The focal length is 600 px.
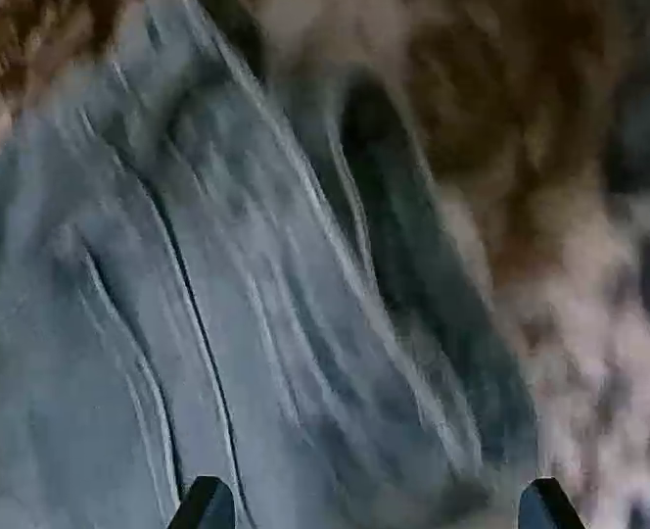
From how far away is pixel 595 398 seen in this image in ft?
0.584

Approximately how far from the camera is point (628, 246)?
17.1 cm

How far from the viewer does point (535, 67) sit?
0.574 feet

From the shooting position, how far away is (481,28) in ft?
0.588

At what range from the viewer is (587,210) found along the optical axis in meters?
0.174

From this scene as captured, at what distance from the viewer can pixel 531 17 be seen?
0.174 metres

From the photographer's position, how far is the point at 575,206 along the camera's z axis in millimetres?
175

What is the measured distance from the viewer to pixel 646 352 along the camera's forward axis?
17.1 cm
